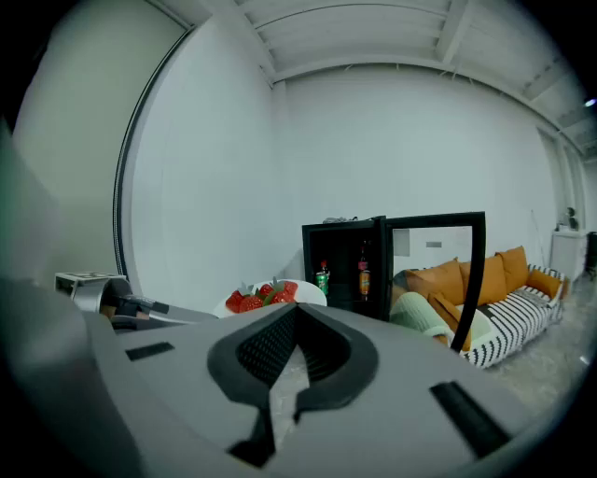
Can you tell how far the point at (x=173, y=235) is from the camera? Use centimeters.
37.9 centimeters
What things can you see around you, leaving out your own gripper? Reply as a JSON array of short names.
["red strawberries", "white dish", "black cabinet with an open door", "bottles", "sofa", "cushions", "white wall"]
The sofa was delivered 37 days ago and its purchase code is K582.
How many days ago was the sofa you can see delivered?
37 days ago
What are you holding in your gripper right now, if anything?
Nothing
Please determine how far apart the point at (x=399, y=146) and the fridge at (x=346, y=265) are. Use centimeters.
93.6 centimeters
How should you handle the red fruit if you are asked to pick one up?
Gently, with a light grip
